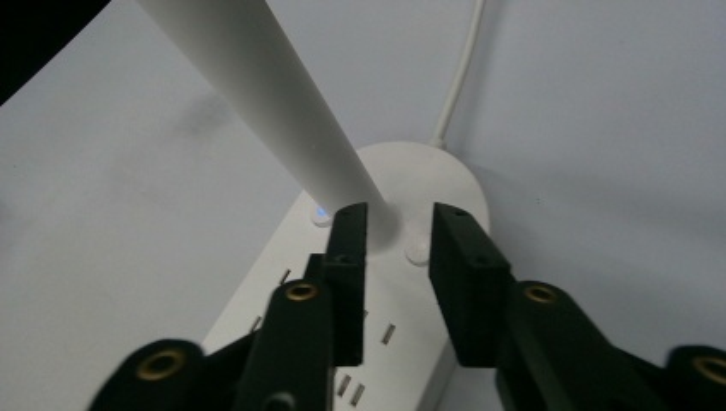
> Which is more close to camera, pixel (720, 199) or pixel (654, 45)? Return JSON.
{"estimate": "pixel (720, 199)"}
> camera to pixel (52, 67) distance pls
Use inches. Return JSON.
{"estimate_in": 20.5}
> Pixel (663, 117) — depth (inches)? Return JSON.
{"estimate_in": 6.7}
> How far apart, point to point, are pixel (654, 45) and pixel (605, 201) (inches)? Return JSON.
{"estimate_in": 3.7}
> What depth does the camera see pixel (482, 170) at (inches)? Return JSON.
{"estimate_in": 7.5}
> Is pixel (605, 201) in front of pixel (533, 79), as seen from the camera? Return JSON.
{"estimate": true}
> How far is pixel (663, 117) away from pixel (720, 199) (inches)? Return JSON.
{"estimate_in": 1.8}
